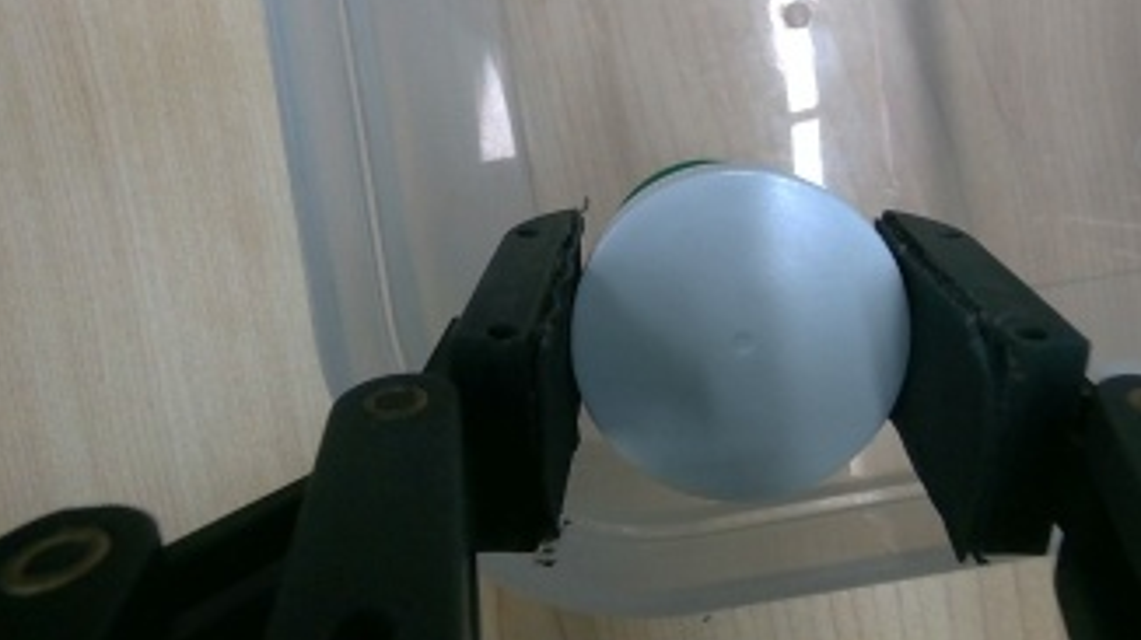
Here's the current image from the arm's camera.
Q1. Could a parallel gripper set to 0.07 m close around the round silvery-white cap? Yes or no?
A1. Yes.

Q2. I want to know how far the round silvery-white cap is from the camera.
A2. Estimated at 0.087 m.

